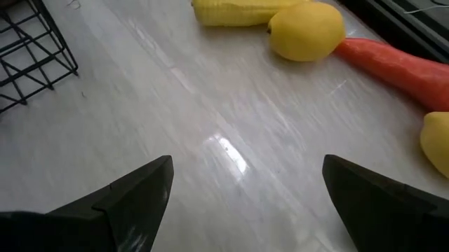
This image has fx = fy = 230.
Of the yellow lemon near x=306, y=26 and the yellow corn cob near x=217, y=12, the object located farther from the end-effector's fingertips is the yellow corn cob.
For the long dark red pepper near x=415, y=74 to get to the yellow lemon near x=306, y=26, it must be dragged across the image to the left.
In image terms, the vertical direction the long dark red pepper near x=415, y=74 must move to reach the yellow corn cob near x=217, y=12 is up.
